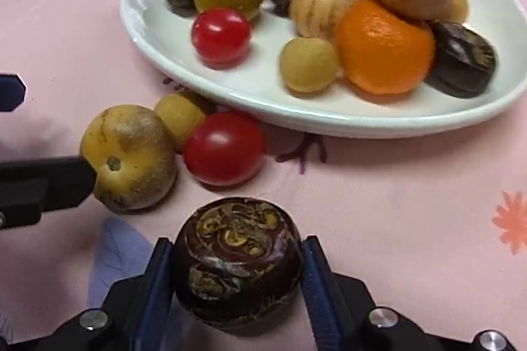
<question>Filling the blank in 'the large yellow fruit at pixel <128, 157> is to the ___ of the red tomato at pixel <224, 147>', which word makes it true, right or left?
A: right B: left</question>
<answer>B</answer>
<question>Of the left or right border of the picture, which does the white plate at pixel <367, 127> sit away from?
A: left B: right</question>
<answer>A</answer>
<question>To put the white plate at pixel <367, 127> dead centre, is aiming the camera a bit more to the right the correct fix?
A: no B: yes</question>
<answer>B</answer>
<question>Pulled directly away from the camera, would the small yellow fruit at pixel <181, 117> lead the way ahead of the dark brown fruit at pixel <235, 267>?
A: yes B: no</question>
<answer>A</answer>
